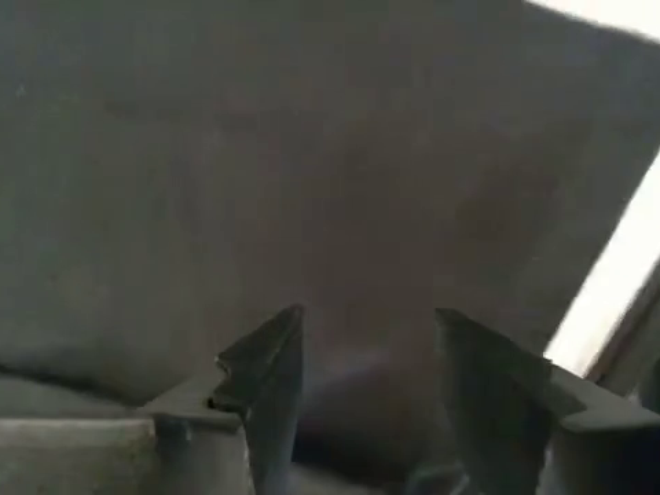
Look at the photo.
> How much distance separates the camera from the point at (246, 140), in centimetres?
approx. 12.9 cm
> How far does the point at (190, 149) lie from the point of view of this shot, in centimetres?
approx. 13.1 cm
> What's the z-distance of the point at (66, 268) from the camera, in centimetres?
approx. 14.6 cm
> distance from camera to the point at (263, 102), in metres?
approx. 0.125 m
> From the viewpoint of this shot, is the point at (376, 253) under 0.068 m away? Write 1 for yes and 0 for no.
0
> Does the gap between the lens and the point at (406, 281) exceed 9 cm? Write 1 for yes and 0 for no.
1
